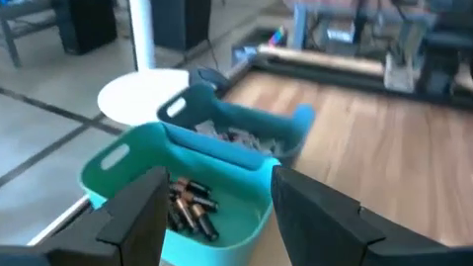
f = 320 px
Input: Determine the left-right offset of the blue bin @ (152, 145) from the fingertips.
1: left: 0.070 meters
2: right: 0.070 meters
Output: 1
Input: How far do the arm's fingertips sit from the copper-and-black battery @ (207, 227)?
1: 0.576 meters
2: 2.493 meters
3: 1.198 meters
4: 0.277 meters
Output: 4
Input: If the end effector travels 0.1 meters straight along where it's pointed, does it stop short of the blue bin @ (152, 145)?
1: No
2: Yes
Output: 2
